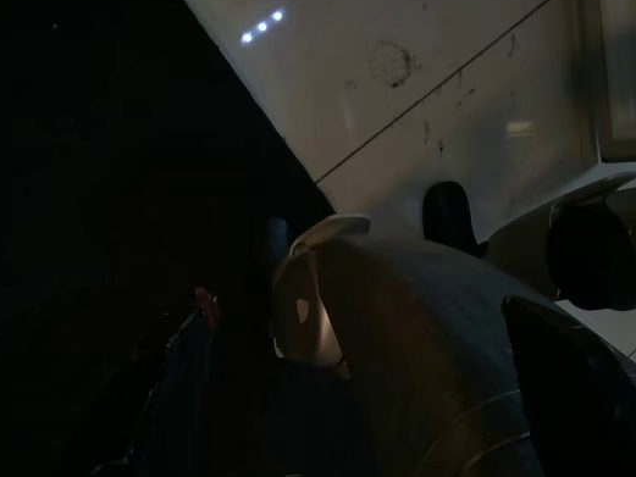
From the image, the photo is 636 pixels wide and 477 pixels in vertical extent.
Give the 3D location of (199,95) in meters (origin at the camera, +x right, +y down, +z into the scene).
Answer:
(-0.136, -0.165, 0.582)

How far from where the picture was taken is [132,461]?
68 mm

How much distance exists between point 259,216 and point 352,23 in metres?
0.266

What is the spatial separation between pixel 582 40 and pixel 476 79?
175 mm

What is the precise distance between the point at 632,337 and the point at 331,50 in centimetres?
67.2

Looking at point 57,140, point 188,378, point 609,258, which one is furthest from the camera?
point 57,140

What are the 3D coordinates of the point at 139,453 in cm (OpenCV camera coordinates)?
(-2.5, 3.0, 6.9)

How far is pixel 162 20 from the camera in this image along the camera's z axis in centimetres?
57.1

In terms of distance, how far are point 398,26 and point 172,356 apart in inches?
25.01

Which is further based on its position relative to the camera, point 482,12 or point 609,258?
point 482,12

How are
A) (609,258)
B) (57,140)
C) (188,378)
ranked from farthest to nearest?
(57,140) → (609,258) → (188,378)

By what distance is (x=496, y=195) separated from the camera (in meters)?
0.684

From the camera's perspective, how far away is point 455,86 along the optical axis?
659 mm

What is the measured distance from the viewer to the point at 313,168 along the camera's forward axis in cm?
62.5

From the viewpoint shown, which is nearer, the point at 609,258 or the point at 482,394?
the point at 482,394

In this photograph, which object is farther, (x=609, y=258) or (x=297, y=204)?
(x=297, y=204)

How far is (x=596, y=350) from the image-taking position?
8.0 cm

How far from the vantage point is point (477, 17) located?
2.159 ft

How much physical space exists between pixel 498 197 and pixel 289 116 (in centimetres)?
30.7

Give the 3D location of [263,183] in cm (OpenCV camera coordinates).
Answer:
(-6.6, -6.6, 60.7)

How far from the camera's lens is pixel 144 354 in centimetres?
8.5

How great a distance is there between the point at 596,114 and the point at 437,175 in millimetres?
262

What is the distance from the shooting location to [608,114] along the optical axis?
27.45 inches
